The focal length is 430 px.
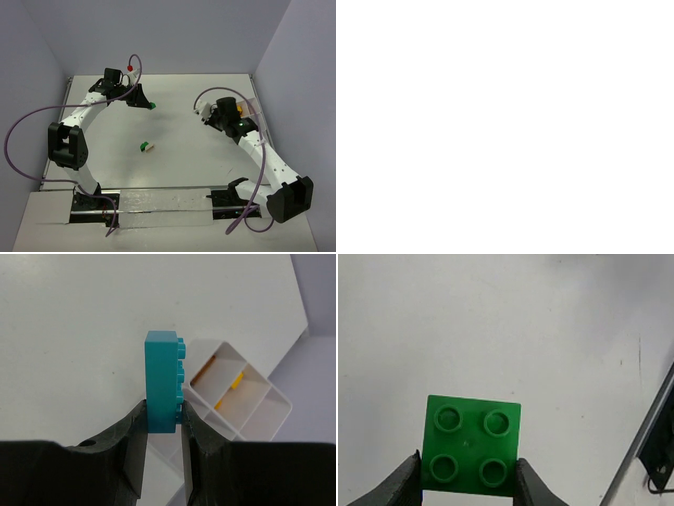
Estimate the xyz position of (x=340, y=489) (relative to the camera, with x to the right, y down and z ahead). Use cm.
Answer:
(-12.1, 8.0, 29.9)

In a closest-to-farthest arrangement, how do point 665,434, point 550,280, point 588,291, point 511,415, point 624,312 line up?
point 511,415 < point 550,280 < point 588,291 < point 624,312 < point 665,434

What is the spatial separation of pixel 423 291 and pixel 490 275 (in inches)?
3.15

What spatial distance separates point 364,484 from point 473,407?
0.21 meters

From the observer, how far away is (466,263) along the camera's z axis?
0.39 meters

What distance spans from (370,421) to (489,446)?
0.673ft

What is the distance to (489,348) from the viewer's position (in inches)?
15.96

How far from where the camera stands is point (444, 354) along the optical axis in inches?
14.55

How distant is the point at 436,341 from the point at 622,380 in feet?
0.93

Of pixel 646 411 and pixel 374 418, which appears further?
pixel 646 411

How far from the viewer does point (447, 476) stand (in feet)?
0.45

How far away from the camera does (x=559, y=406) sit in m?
0.47

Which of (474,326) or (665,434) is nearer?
(474,326)

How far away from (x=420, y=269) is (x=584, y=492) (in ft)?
1.00

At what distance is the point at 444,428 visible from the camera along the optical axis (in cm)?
13.7

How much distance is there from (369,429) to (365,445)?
1.3 centimetres

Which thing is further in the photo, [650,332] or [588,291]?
[650,332]

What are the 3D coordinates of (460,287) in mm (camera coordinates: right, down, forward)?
(-41, -81, 385)

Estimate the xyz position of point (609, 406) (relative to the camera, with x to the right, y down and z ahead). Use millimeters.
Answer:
(127, 34, 533)

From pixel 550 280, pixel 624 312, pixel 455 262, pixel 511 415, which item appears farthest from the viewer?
pixel 624 312

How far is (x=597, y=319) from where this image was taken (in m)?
0.52

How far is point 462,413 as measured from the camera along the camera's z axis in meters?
0.14

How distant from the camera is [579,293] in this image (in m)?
0.50
